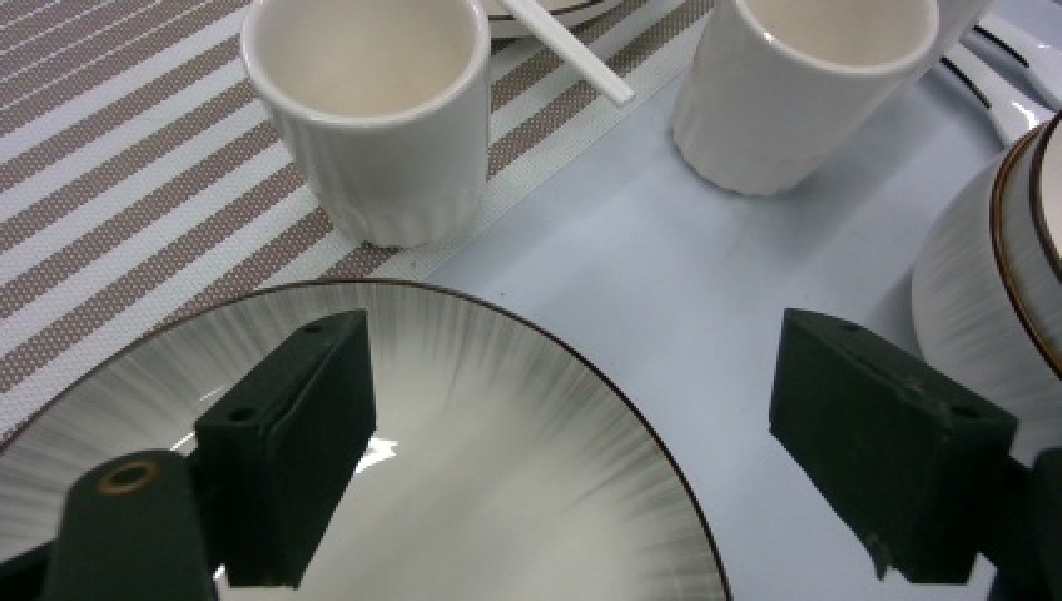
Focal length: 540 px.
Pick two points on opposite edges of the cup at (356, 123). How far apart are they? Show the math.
True size ≈ 5.6 cm
Edge pixels: (274, 123), (487, 123)
Size in pixels = 487 − 274 = 213 px
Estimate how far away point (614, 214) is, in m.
0.207
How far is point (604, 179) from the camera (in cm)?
21.2
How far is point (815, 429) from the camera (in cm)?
8.5
